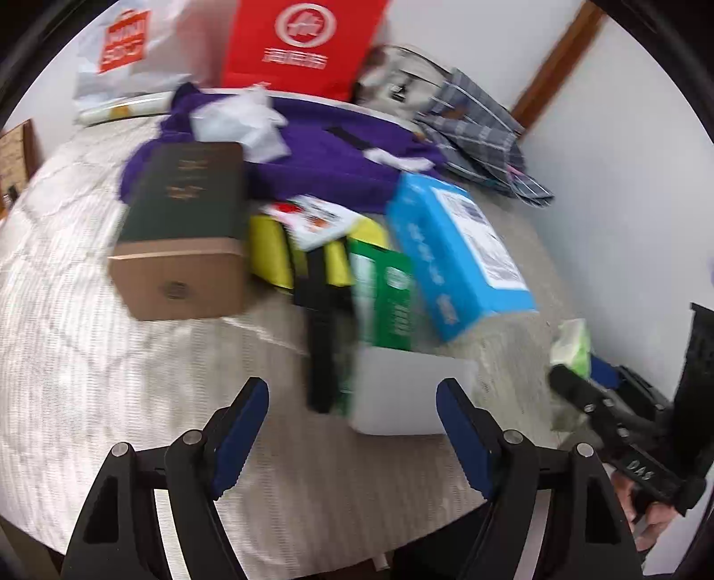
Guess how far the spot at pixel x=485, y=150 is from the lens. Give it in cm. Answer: 33.0 centimeters
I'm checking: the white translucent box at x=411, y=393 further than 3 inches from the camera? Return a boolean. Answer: true
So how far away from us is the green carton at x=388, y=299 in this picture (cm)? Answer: 19.6 centimeters
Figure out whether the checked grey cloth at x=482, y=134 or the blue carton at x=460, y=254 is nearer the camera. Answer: the blue carton
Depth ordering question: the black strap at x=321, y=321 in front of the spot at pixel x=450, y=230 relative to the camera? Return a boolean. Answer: true
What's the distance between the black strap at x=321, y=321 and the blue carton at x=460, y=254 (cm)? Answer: 11.4 centimeters
